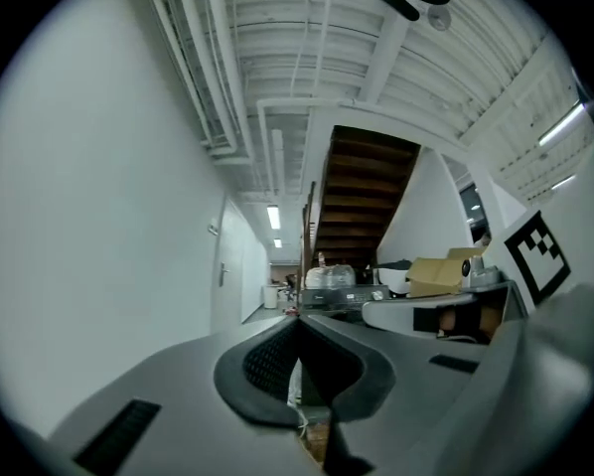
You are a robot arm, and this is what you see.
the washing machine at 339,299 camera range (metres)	0.84
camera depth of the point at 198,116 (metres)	1.05
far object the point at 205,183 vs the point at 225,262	point at 225,262
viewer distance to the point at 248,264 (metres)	3.05
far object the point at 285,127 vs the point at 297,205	point at 297,205
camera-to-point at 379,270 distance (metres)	1.77
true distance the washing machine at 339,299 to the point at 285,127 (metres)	1.80
